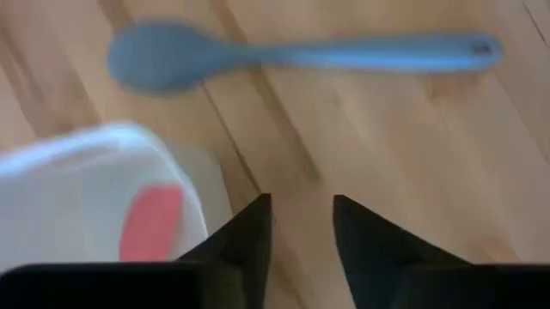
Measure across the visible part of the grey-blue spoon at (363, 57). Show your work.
Actual size ≈ 27.8 cm
Edges: (107, 57), (502, 57)
Apparent size = 502 - 107 = 395 px
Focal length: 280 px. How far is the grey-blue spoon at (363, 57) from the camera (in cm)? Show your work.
Distance from the camera = focal length · actual size / apparent size = 280 · 27.8 / 395 = 19.7 cm
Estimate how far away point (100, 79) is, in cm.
21.8
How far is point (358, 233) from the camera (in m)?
0.079
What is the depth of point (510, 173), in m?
0.178
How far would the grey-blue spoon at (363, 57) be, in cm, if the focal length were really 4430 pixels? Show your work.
Distance from the camera = focal length · actual size / apparent size = 4430 · 27.8 / 395 = 311.8 cm
